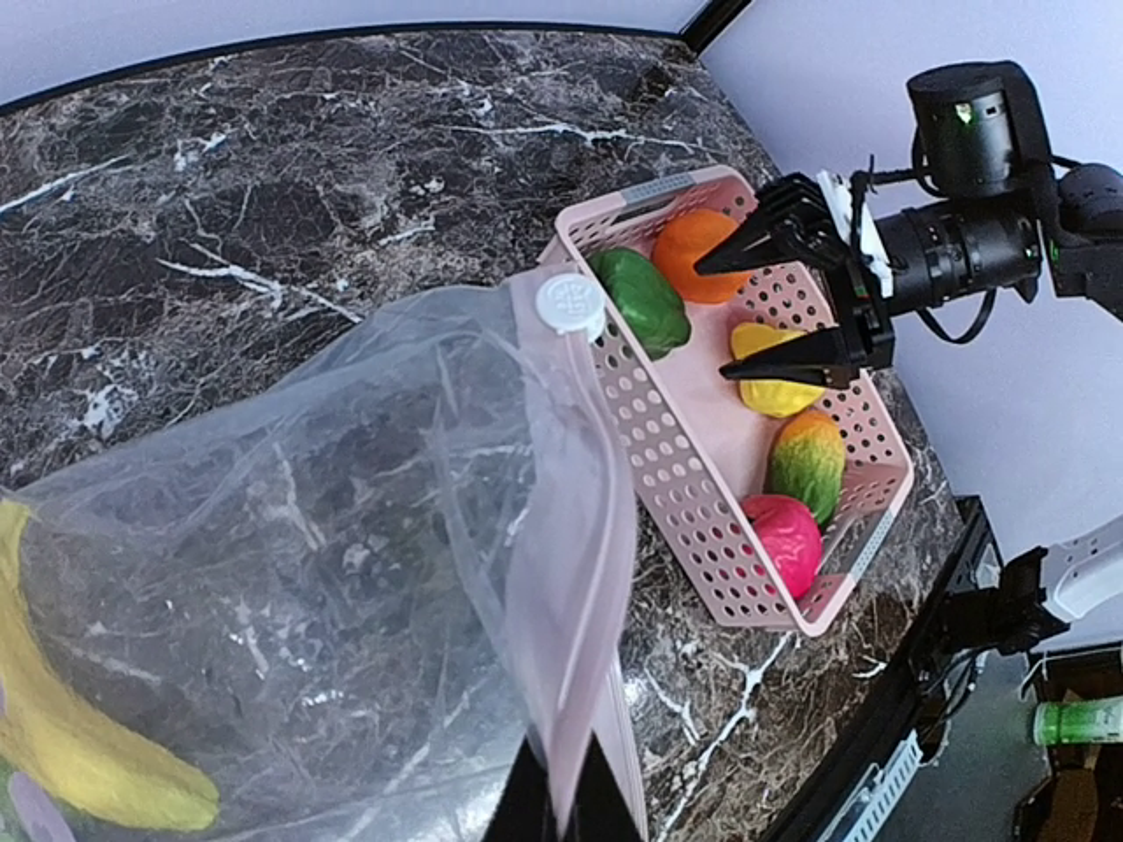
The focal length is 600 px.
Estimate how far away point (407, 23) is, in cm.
45.2
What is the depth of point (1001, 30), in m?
0.419
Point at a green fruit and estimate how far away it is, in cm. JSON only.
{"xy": [637, 288], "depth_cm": 35.9}
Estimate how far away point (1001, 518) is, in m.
0.634
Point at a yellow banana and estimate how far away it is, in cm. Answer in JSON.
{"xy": [83, 758], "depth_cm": 17.6}
